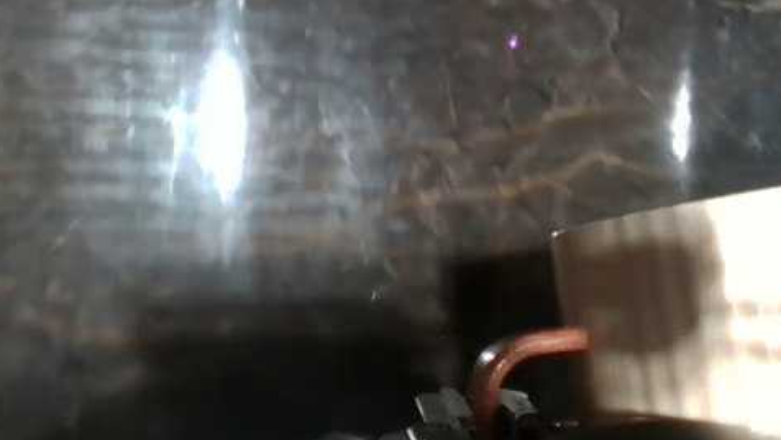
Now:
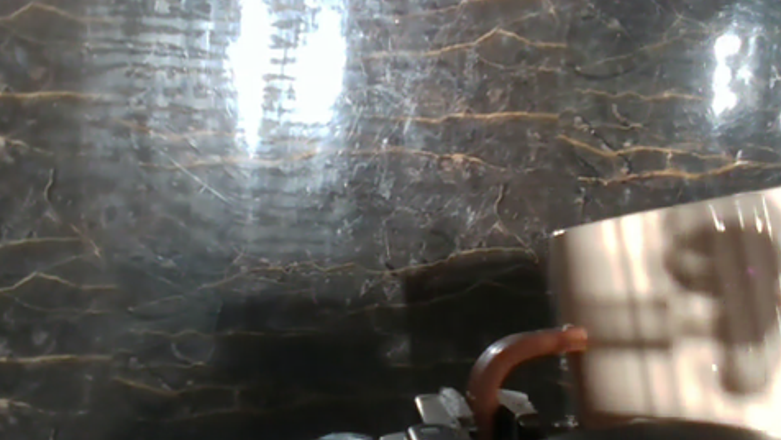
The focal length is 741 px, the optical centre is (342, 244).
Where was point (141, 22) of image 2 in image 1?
[64, 166]
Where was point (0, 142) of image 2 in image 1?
out of view
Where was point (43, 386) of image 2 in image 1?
out of view
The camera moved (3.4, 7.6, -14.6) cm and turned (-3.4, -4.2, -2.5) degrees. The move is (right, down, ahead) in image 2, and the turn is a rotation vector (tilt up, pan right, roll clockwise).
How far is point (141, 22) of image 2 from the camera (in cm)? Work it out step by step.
In image 1: (64, 166)
Lens distortion: small
With the camera's turn undone = (64, 166) rotated by (3.4, 4.2, 2.5) degrees = (127, 113)
Parallax in y = 113 - 22 = 91 px
Pixels from centre = 113 - 244 = -131 px
Depth = (focal length · move down - pixels from centre · move ahead) / parallax = (741 · 7.6 - (-131) · (-14.6)) / 91 = (5631.6 - 1912.6) / 91 = 3719 / 91 = 40.9 cm
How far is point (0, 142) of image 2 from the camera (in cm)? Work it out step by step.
In image 1: out of view, so can't triangulate
Depth by eye ≈ 40.9 cm
